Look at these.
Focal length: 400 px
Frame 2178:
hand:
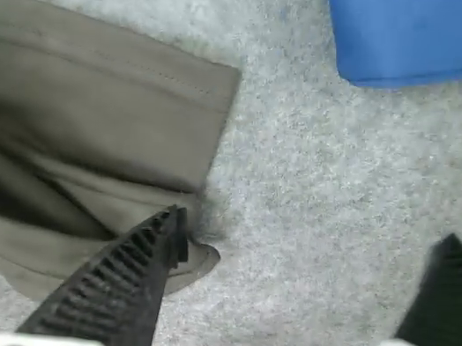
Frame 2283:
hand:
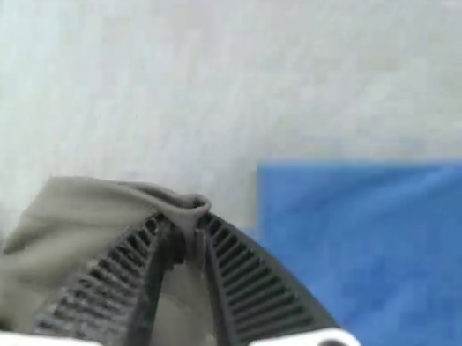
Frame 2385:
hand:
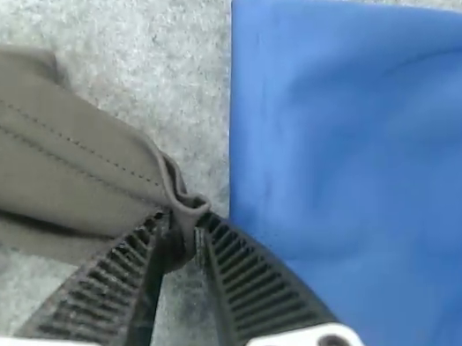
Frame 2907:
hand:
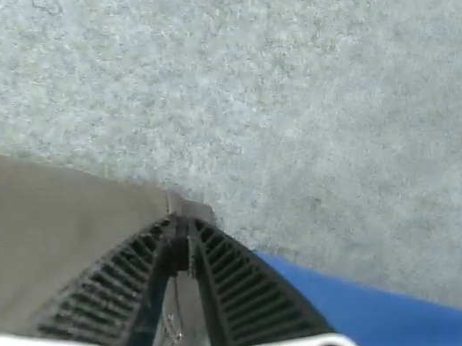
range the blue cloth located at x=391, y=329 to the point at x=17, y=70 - 22.0 cm
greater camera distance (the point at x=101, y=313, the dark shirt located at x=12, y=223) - The dark shirt located at x=12, y=223
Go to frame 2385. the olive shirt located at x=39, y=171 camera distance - 12.3 cm
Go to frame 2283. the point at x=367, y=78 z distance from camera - 35.3 cm
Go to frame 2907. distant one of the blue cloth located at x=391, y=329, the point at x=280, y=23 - The point at x=280, y=23
